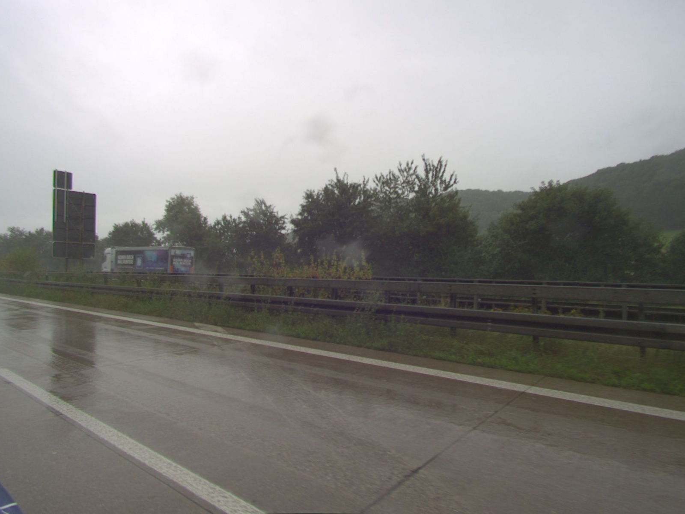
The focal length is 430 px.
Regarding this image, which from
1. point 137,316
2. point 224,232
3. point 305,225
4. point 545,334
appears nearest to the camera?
point 545,334

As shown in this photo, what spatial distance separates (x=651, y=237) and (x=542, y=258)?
19.9 feet

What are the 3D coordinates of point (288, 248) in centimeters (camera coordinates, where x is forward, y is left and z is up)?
(4493, 574, 91)

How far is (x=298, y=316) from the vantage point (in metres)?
9.32

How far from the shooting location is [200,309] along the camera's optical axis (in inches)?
435

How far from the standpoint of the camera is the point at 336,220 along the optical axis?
1470 inches

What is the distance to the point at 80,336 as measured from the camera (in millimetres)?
16225

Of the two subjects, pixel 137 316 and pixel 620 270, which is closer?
pixel 137 316

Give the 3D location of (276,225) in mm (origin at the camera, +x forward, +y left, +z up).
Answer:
(46322, 7221, 3387)

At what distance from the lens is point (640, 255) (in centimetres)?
2665

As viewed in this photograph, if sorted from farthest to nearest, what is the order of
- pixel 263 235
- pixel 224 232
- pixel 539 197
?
1. pixel 224 232
2. pixel 263 235
3. pixel 539 197

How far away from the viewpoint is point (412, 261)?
34.1m

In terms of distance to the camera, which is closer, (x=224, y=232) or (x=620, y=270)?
(x=620, y=270)

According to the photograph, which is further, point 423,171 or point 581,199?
point 423,171

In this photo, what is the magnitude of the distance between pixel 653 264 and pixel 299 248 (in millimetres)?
27435

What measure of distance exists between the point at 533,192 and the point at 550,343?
2648 centimetres

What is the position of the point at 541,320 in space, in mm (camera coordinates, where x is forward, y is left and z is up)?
(7463, -3345, -1033)

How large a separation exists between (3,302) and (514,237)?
30021 mm

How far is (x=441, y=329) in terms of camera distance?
7.24 m

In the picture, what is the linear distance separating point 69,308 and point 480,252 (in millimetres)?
26515

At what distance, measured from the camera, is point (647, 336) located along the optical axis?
5661mm

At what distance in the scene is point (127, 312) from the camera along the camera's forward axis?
43.1ft

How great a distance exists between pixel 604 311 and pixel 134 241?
213 ft
